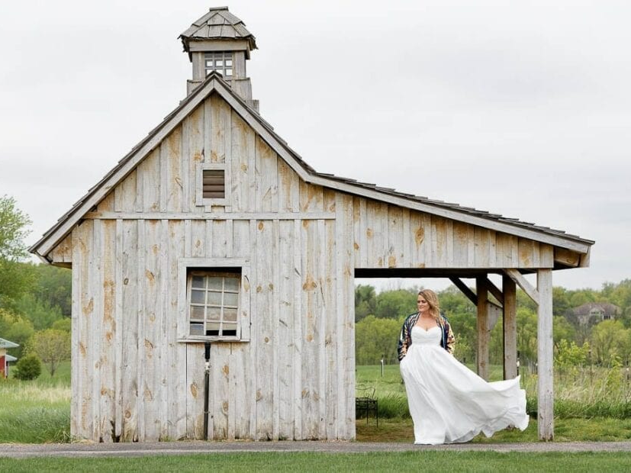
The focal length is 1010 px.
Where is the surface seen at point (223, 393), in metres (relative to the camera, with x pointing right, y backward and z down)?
(-1.33, -14.57, 2.25)

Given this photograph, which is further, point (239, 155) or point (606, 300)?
point (606, 300)

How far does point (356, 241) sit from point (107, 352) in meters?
3.93

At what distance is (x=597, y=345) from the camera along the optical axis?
3554cm

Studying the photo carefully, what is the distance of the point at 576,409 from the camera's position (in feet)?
59.6

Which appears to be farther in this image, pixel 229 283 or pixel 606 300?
pixel 606 300

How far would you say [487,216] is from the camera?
14290 millimetres

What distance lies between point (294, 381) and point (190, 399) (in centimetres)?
152

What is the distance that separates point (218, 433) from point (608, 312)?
4559 cm

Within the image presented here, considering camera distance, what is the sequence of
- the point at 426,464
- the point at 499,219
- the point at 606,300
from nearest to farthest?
the point at 426,464 → the point at 499,219 → the point at 606,300

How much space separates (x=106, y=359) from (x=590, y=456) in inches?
268

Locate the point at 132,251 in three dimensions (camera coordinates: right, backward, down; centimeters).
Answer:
(-265, -1469, 22)

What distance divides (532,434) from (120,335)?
6.39m

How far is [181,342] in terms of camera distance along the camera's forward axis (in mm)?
14570

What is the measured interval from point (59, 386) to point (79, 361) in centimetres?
1724

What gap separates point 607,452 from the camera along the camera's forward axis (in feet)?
41.4

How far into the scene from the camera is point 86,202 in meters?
14.4

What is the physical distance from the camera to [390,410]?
19.3 metres

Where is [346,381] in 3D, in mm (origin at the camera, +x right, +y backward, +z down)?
(451, -14625, 2097)

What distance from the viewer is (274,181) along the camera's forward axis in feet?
48.5

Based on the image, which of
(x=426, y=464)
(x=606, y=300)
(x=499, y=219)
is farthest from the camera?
(x=606, y=300)

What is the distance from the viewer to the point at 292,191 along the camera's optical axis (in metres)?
14.8

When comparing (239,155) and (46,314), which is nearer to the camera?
(239,155)
